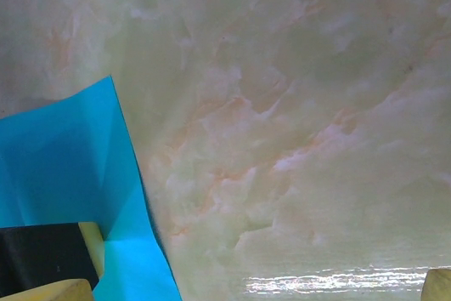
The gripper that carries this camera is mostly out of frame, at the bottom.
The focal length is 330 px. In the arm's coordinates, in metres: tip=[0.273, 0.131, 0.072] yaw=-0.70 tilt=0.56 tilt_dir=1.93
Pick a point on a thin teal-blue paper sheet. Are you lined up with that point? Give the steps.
Thin teal-blue paper sheet: at (58, 161)
Going straight down, the gripper lands at: (322, 221)
Error right in the picture ~ -0.182 m
Error up in the picture ~ 0.017 m
Picture right, in the arm's axes = (cos(yaw), sin(yaw)) = (cos(-0.70), sin(-0.70)) = (0.765, -0.644)
Picture up, in the arm's axes = (-sin(yaw), cos(yaw)) = (0.644, 0.765)
Move = error right * picture right + error up * picture up = -0.182 * (0.765, -0.644) + 0.017 * (0.644, 0.765) = (-0.128, 0.130) m
Goal = tip + move = (0.273, 0.131) + (-0.128, 0.130) = (0.145, 0.261) m
Length of the move = sqrt((-0.128)**2 + 0.130**2) = 0.182 m
Lined up (within 0.02 m)? 0.182 >= 0.02, so no
